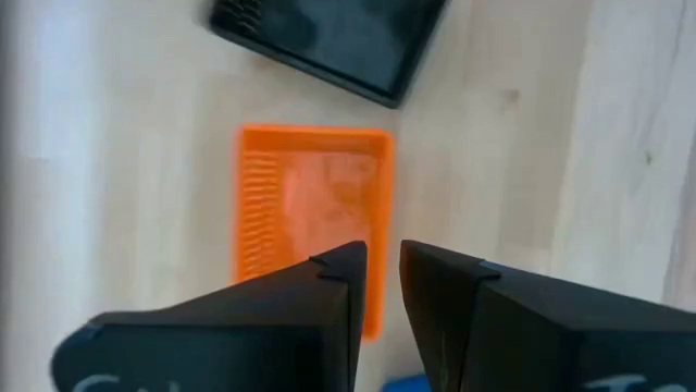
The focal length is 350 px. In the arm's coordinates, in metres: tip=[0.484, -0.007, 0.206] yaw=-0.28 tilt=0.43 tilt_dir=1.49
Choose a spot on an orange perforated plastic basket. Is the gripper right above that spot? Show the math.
Orange perforated plastic basket: pixel (310, 207)
Going straight down, the gripper lands at: (384, 238)
Error right in the image ≈ -0.065 m
Error up in the image ≈ 0.028 m
Image right, in the arm's axes = (cos(yaw), sin(yaw)) = (cos(-0.28), sin(-0.28)) = (0.961, -0.276)
Image up, in the arm's axes = (-sin(yaw), cos(yaw)) = (0.276, 0.961)
Move = error right * image right + error up * image up = -0.065 * (0.961, -0.276) + 0.028 * (0.276, 0.961) = (-0.055, 0.045) m
Goal = tip + move = (0.484, -0.007) + (-0.055, 0.045) = (0.429, 0.038) m
Distance to move = sqrt((-0.055)^2 + 0.045^2) = 0.071 m
Lined up (within 0.02 m)? 0.071 >= 0.02, so no
